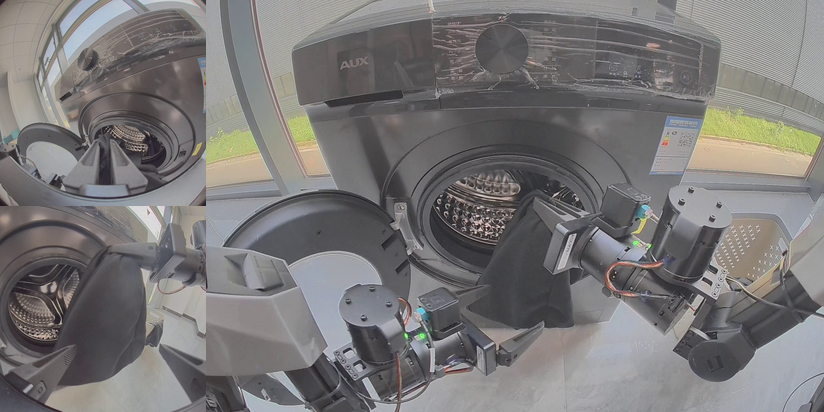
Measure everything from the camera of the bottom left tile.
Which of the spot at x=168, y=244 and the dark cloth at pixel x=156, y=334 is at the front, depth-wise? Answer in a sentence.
That would be the spot at x=168, y=244.
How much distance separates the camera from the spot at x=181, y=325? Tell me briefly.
1.422 m.
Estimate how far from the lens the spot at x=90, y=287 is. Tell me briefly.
Estimated at 0.102 m.
